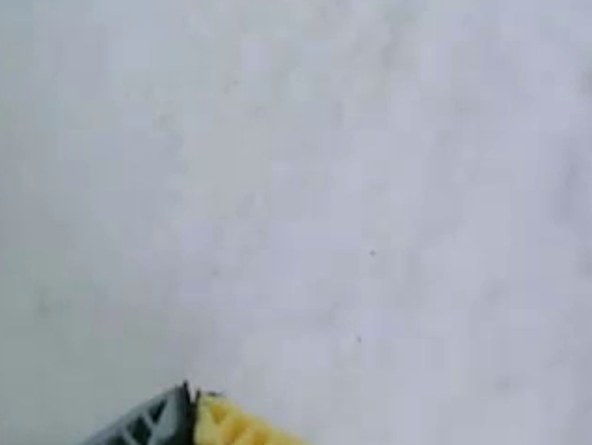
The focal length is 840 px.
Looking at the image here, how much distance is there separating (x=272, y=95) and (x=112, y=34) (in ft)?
0.124

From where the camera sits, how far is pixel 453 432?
0.502 ft

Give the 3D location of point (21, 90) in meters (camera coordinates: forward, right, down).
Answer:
(0.176, -0.058, -0.028)

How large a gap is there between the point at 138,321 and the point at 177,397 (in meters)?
0.033

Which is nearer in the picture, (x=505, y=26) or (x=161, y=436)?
(x=161, y=436)

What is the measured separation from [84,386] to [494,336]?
0.254 ft

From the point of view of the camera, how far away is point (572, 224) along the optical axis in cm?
16.8

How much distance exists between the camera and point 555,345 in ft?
0.523

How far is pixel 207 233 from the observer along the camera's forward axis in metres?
0.165

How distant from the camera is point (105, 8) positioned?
0.603ft

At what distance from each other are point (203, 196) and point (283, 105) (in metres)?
0.026

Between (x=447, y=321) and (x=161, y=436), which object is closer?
(x=161, y=436)

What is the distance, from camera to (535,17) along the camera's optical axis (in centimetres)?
18.5

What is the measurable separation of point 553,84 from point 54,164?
0.104 metres

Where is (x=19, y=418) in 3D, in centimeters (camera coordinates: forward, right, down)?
(15.1, -5.1, 3.6)

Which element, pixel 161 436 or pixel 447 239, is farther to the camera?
pixel 447 239

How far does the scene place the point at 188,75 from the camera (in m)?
0.178

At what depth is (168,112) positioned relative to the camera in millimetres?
175

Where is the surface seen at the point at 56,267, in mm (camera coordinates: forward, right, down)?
(162, -47, 9)

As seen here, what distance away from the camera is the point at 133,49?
0.180 metres

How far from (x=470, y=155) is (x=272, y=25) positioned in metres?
0.051
